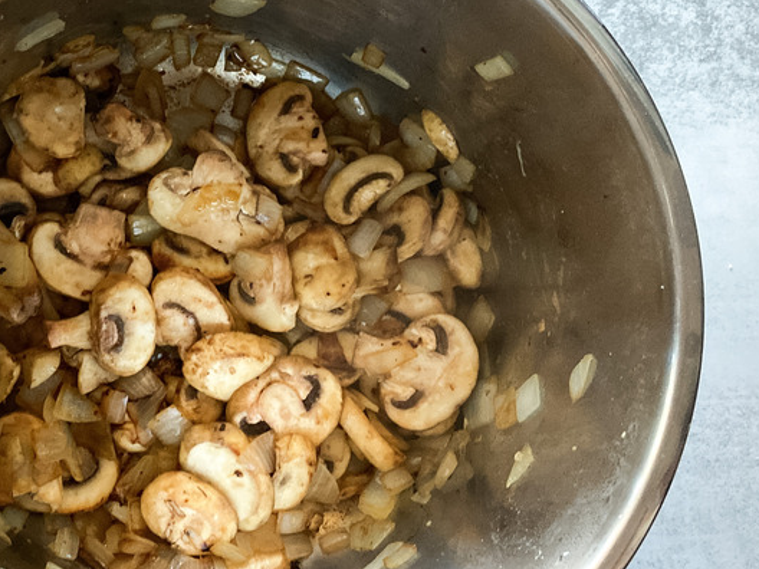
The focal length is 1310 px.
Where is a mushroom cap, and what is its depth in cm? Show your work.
Location: (214, 204)
Opposite edges: (150, 184), (282, 224)
Size in the image = sqrt((282 - 150)^2 + (224 - 184)^2) = 138 px
True size: about 3.9 cm
Distance = focal length * true size / size in the image = 1310 * 3.9 / 138 = 37.0 cm
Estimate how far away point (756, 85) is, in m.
0.411
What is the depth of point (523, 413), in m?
0.353
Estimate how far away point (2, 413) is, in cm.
36.6
